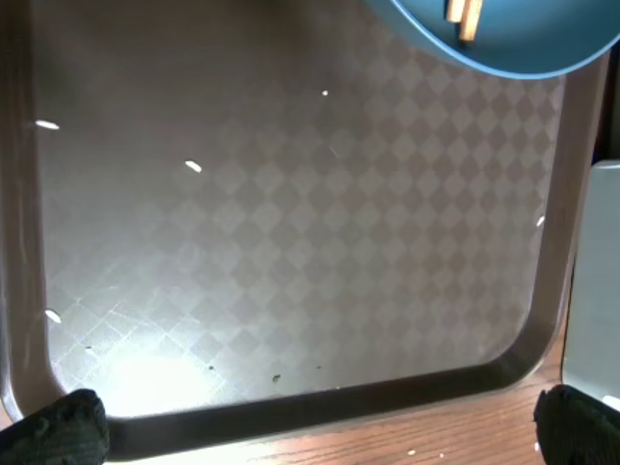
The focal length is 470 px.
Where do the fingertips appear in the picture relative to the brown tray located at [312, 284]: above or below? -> below
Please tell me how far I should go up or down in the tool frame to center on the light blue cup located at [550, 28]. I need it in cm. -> up 6.8 centimetres
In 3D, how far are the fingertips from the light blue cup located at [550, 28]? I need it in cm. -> 22.9 centimetres
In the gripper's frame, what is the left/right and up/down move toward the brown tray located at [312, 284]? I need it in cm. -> left 0.2 centimetres, then down 4.7 centimetres
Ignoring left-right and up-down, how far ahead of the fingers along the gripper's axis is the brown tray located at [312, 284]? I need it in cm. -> 13.0 centimetres
